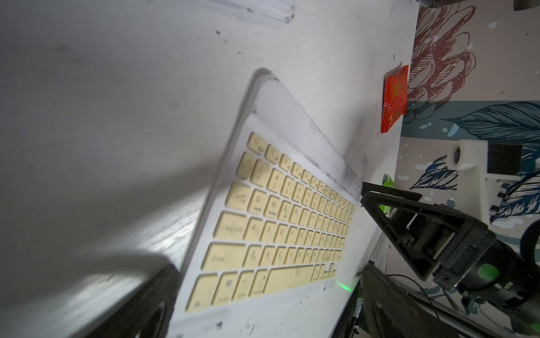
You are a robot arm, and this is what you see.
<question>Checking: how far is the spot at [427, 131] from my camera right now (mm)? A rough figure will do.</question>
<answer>The camera is 477 millimeters from the spot at [427, 131].</answer>
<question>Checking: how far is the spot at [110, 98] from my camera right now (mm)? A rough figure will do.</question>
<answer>The camera is 67 millimeters from the spot at [110, 98].</answer>
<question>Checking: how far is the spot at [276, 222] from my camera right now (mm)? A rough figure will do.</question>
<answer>The camera is 148 millimeters from the spot at [276, 222].</answer>
